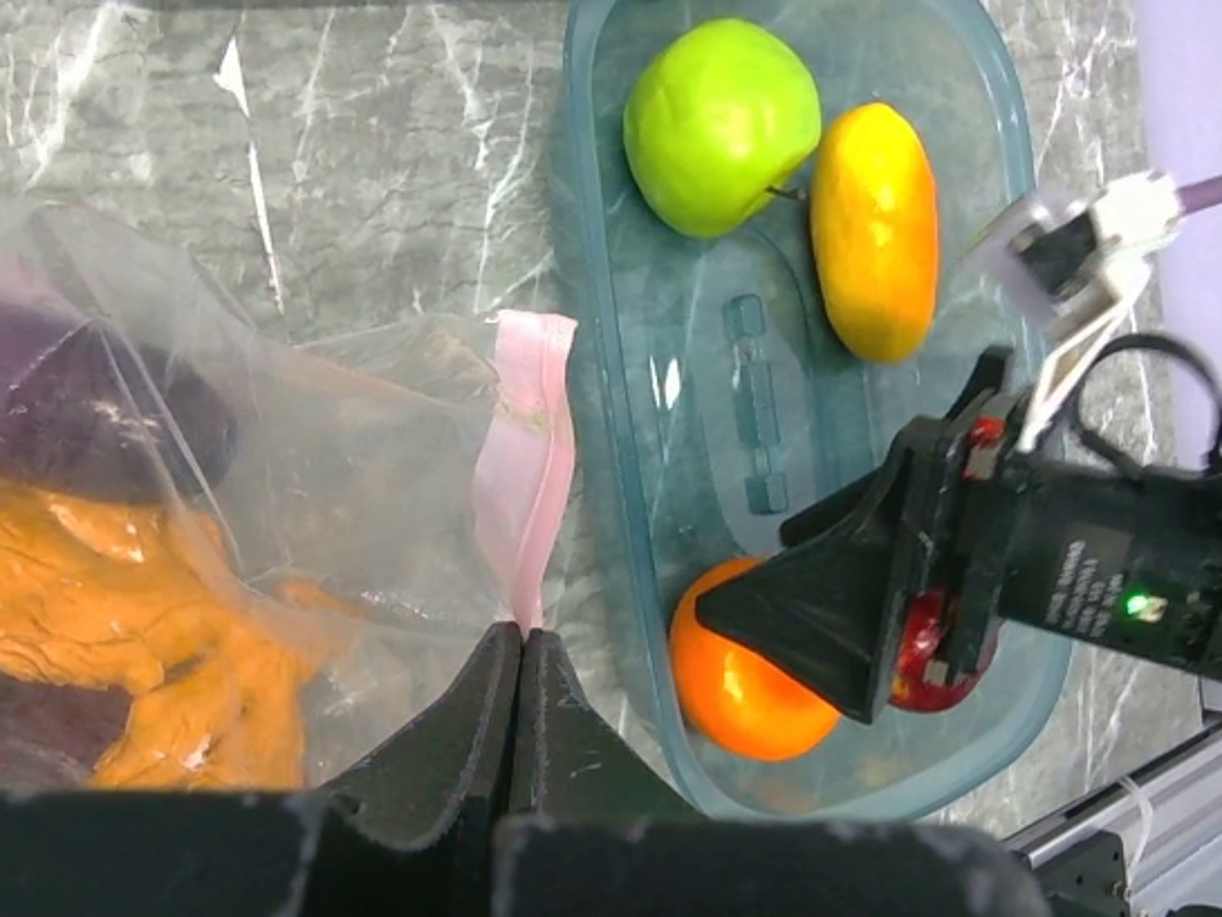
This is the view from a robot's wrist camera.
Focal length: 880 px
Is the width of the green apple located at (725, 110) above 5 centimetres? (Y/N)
Y

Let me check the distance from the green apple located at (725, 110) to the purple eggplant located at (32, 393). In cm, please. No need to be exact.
26 centimetres

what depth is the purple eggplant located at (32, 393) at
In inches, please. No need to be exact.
10 inches

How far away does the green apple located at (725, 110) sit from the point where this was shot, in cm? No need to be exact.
33 centimetres

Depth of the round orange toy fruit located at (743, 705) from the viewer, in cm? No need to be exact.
35 centimetres

